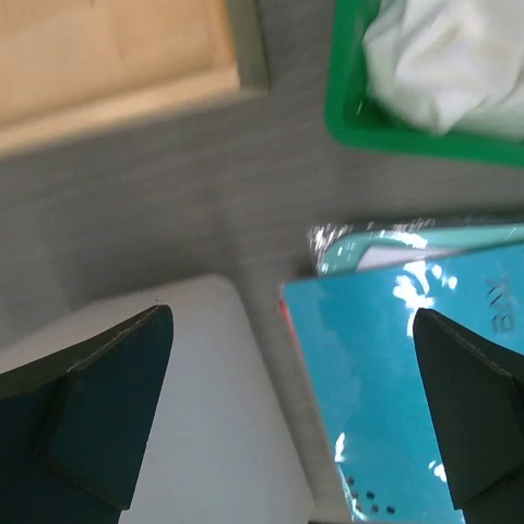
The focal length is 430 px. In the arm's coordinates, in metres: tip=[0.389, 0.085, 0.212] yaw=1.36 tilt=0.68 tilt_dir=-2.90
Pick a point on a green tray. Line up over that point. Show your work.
Green tray: at (356, 120)
Going straight down, the gripper lands at: (376, 226)
Gap right in the image ≈ -0.011 m
Gap up in the image ≈ 0.070 m
Image right, in the arm's axes = (cos(yaw), sin(yaw)) = (cos(1.36), sin(1.36)) = (0.209, 0.978)
Image up, in the arm's axes = (-sin(yaw), cos(yaw)) = (-0.978, 0.209)
Move = gap right × image right + gap up × image up = -0.011 × (0.209, 0.978) + 0.070 × (-0.978, 0.209) = (-0.071, 0.004) m
Goal = tip + move = (0.389, 0.085) + (-0.071, 0.004) = (0.318, 0.089) m
Length of the move = √((-0.071)² + 0.004²) = 0.071 m
Lined up already (within 0.02 m)? 0.071 ≥ 0.02, so no
